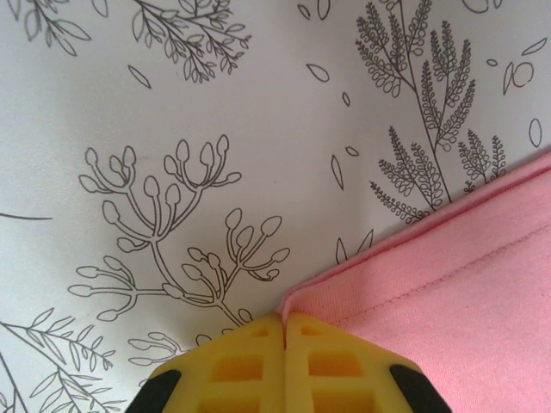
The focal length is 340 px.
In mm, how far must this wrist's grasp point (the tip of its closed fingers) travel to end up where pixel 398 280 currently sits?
35

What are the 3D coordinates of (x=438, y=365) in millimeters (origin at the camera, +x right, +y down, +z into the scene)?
(51, 50, 105)

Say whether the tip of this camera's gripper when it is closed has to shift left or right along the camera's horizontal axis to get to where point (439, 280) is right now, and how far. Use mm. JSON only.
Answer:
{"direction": "right", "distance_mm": 45}

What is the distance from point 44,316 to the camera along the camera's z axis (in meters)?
0.08

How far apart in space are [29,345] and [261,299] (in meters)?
0.06

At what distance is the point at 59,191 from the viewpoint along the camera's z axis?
7.4 cm

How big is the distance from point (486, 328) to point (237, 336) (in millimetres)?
80

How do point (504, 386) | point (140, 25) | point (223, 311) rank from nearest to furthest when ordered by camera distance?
point (140, 25) → point (223, 311) → point (504, 386)

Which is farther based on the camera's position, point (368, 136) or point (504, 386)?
point (504, 386)

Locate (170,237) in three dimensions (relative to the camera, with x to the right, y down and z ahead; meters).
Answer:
(-0.026, 0.007, 0.081)

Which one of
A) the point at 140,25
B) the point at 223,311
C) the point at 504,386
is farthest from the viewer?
the point at 504,386

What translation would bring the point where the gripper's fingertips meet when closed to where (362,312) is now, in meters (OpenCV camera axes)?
(0.022, -0.004, 0.001)

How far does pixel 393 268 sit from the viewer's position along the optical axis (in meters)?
0.09

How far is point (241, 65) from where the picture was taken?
73 mm

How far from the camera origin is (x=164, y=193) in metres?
0.08

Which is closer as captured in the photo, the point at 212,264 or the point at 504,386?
the point at 212,264

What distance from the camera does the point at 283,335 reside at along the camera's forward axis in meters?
0.08

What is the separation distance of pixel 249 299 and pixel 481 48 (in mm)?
86

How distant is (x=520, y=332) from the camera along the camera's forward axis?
0.352ft

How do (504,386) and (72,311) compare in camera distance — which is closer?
(72,311)

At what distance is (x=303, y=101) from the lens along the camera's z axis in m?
0.08

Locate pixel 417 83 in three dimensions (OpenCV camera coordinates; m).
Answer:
(0.034, -0.030, 0.081)

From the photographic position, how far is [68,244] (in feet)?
0.26

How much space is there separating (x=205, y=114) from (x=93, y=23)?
0.03m

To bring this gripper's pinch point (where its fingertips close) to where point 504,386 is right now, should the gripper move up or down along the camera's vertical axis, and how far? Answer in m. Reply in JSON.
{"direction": "down", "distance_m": 0.027}

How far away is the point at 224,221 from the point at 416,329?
0.217 ft

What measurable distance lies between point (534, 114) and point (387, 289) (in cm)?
6.1
